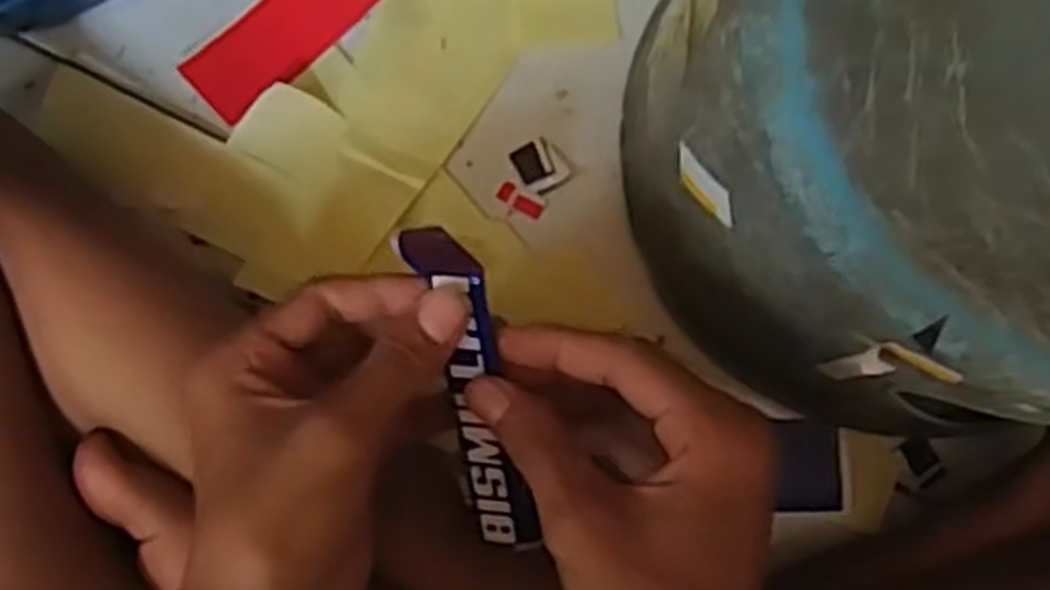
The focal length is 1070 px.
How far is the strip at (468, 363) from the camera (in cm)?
38.6
